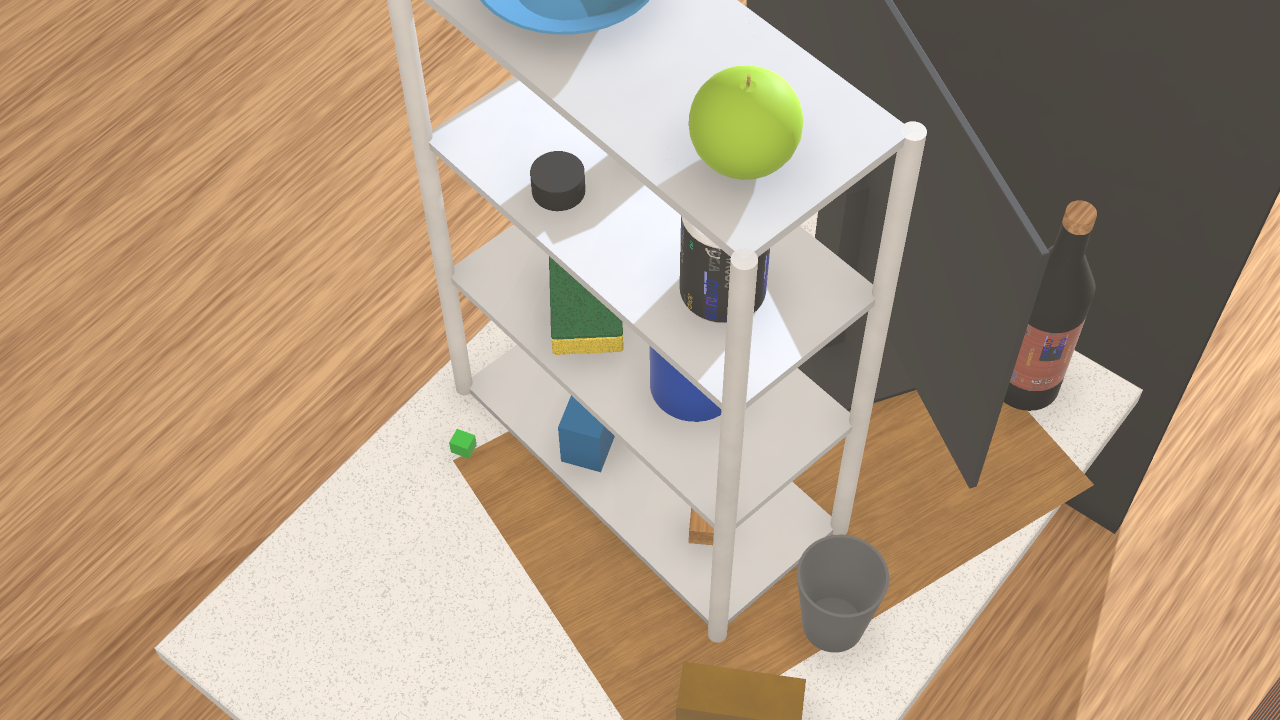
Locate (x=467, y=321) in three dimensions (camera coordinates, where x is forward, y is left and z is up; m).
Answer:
(2.711, 0.276, 0.062)

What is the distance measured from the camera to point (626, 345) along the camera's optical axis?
1667mm

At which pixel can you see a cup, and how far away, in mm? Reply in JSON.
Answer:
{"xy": [840, 589], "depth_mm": 1733}

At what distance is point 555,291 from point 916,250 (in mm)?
353

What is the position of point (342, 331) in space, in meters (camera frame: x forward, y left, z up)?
(2.702, 0.475, 0.046)

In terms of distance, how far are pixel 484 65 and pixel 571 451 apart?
138.5 cm

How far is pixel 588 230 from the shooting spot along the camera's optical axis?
1487mm

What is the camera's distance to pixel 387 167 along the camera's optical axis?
2894mm

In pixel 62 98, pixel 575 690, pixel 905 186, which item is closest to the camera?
pixel 905 186

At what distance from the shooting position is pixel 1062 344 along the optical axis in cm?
177.2

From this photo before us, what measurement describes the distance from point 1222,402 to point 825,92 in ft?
5.061

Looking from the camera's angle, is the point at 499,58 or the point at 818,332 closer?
the point at 499,58

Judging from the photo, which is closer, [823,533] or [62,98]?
[823,533]

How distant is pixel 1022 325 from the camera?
1443 mm

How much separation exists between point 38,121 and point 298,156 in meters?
0.472

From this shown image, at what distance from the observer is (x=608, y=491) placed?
1.811 m

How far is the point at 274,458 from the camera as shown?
2.570 m

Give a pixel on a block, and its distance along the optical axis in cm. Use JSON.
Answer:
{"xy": [462, 443], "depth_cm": 183.4}

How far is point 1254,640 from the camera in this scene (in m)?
2.391
